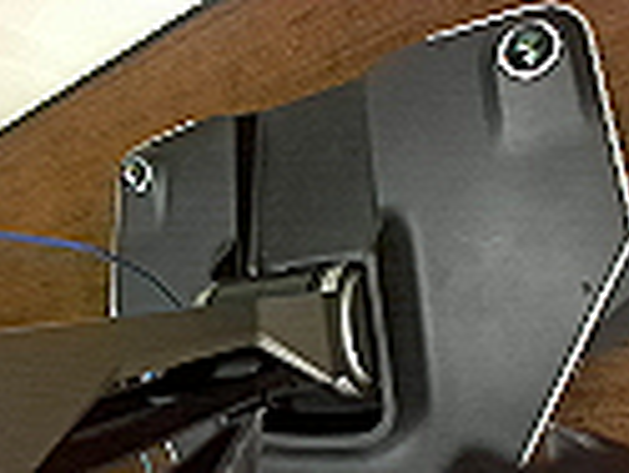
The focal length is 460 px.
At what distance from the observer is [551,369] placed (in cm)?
37.3

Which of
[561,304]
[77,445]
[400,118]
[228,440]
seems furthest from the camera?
[400,118]

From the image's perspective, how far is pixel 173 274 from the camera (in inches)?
24.25

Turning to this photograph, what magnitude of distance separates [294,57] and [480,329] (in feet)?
1.846

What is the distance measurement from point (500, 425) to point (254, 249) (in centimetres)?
34.4

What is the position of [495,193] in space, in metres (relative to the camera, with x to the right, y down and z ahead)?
(0.172, -0.041, 0.420)

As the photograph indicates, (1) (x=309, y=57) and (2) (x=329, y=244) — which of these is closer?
(2) (x=329, y=244)

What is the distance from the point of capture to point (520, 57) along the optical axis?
0.418m

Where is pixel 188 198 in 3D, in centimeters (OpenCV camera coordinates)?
(-16.8, -5.1, 62.6)

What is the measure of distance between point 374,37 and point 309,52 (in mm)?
109

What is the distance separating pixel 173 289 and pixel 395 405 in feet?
1.101

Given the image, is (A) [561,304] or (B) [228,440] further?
(A) [561,304]

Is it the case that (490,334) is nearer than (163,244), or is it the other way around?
(490,334)

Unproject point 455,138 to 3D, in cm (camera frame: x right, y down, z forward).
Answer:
(14.1, -9.9, 44.7)

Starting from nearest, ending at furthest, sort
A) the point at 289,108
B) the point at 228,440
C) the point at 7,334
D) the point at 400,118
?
the point at 228,440 < the point at 7,334 < the point at 400,118 < the point at 289,108

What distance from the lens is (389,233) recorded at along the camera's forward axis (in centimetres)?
46.0

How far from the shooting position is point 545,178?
401 millimetres

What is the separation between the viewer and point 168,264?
2.045 feet

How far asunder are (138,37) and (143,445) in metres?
0.950

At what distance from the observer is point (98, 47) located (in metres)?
0.980

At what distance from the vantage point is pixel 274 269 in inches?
22.27

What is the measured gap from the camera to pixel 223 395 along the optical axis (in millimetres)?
312

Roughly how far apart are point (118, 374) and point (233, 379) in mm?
123
